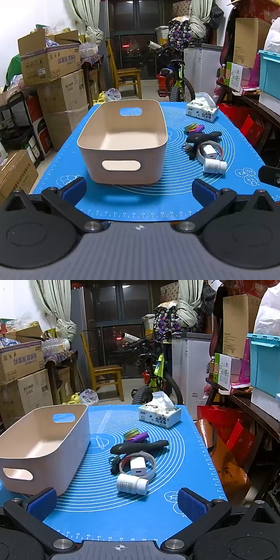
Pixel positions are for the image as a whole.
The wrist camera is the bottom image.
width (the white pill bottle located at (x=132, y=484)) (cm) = 3.7
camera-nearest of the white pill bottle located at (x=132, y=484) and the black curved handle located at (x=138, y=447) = white pill bottle
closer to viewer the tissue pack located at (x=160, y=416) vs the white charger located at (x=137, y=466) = white charger
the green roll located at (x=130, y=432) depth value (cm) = 55.7
